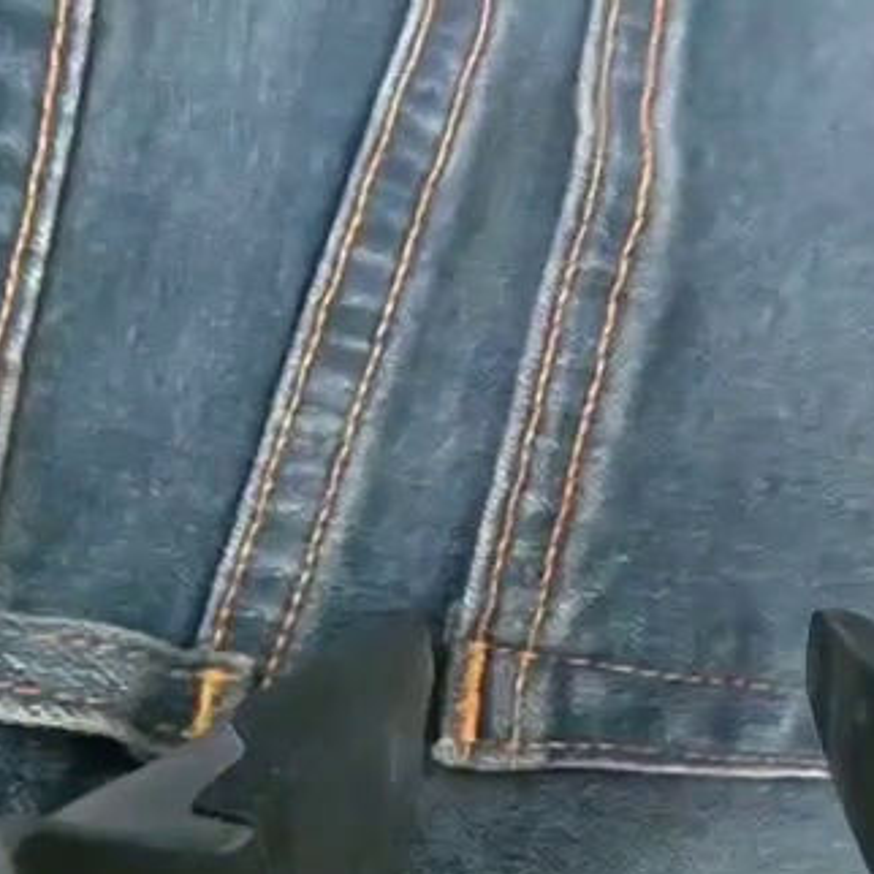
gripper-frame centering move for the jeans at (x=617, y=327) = 0.1 in to the right, 1.3 in up
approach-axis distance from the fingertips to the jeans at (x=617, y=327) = 1.6 in
